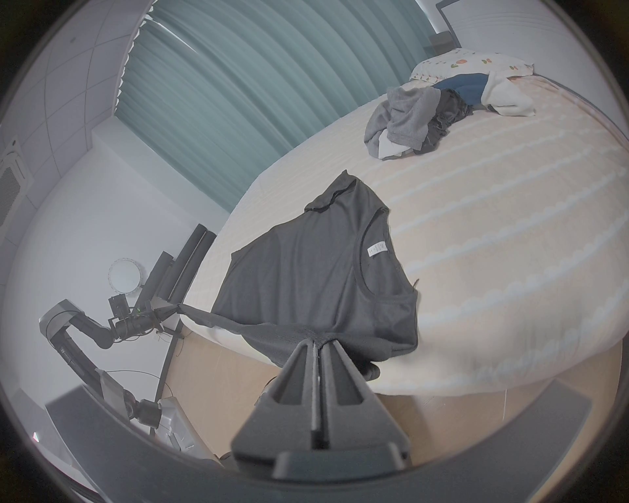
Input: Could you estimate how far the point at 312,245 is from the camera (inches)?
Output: 14.9 inches
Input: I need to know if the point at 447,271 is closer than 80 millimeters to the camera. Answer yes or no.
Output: no
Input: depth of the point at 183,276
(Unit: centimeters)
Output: 191.9 centimeters
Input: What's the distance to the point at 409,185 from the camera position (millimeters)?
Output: 302 millimeters
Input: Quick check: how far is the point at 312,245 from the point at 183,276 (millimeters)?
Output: 2346 millimeters
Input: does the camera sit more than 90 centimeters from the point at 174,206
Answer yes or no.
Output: yes
